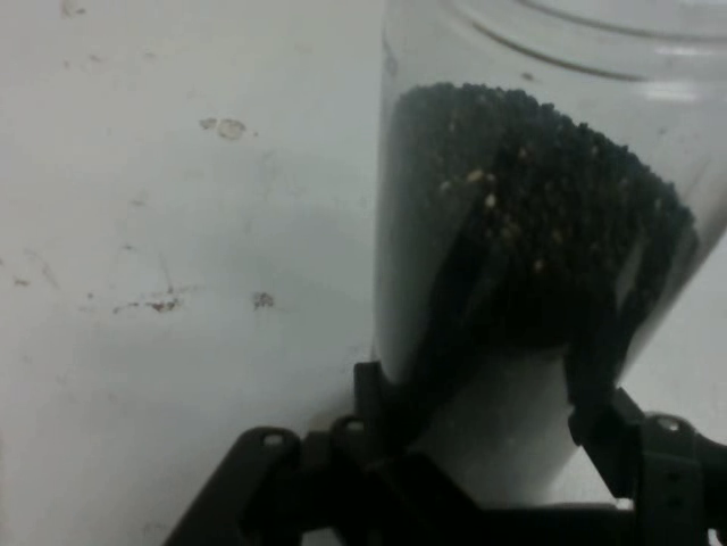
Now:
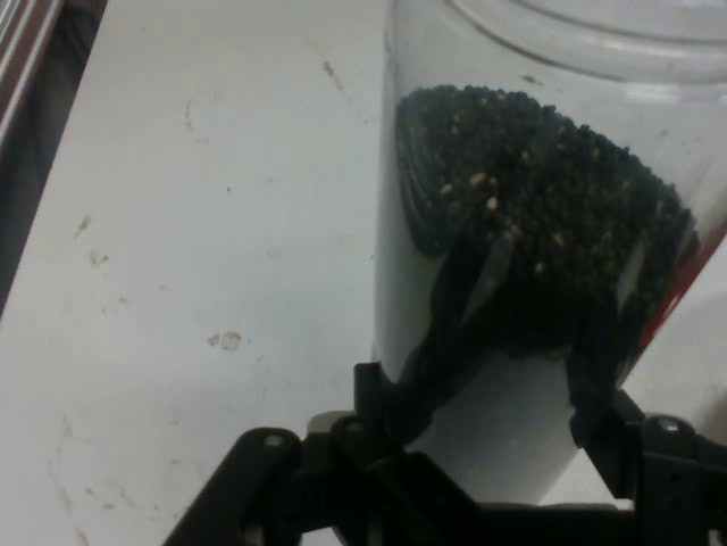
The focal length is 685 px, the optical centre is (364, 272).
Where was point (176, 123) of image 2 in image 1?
out of view
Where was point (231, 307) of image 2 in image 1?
[236, 93]
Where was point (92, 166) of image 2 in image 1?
out of view
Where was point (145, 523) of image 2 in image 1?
[71, 314]
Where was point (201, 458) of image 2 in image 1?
[166, 252]
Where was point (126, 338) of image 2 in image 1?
[89, 99]
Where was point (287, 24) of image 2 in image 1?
out of view
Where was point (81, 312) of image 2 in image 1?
[34, 59]
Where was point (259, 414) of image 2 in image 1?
[255, 217]
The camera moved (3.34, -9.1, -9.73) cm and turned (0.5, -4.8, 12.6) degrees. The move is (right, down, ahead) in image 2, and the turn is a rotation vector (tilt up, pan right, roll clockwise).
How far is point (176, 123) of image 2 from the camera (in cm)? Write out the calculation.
Same point in image 1: out of view, so can't triangulate
Depth by eye ≈ 53.9 cm
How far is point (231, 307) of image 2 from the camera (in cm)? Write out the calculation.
Same point in image 1: (236, 93)
Lens distortion: small
With the camera's turn undone = (236, 93) rotated by (-0.5, 4.8, -12.6) degrees = (260, 127)
Parallax in y = 127 - 307 = -180 px
Pixels from centre = 127 - 272 = -145 px
Depth = (focal length · move down - pixels from centre · move ahead) / parallax = (685 · (-9.1) - (-145) · (-9.73)) / (-180) = (-6233.5 - 1410.85) / (-180) = -7644.35 / (-180) = 42.5 cm
